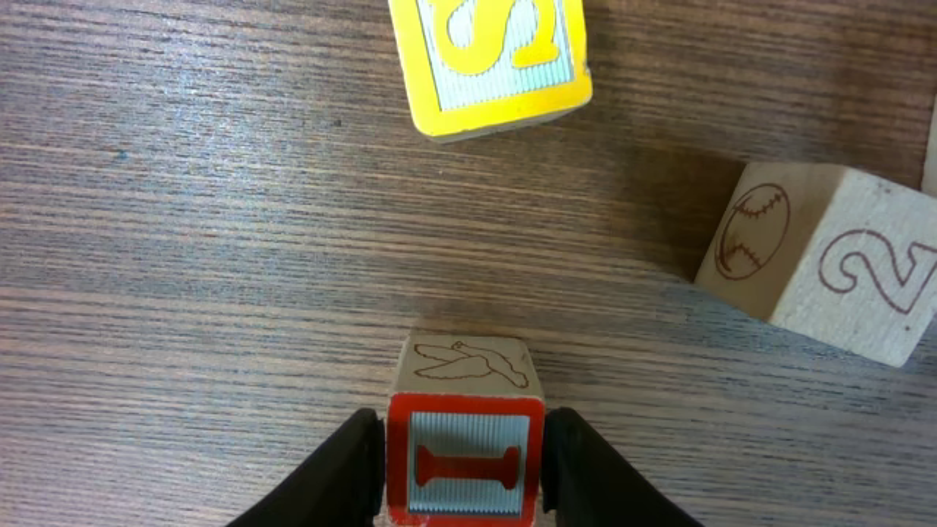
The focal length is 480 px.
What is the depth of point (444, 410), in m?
0.087
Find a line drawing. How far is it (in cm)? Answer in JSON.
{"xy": [466, 360], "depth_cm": 10.3}
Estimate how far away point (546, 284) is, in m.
0.117
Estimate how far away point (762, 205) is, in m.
0.098
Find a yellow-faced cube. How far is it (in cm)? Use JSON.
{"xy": [492, 51], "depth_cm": 7.7}
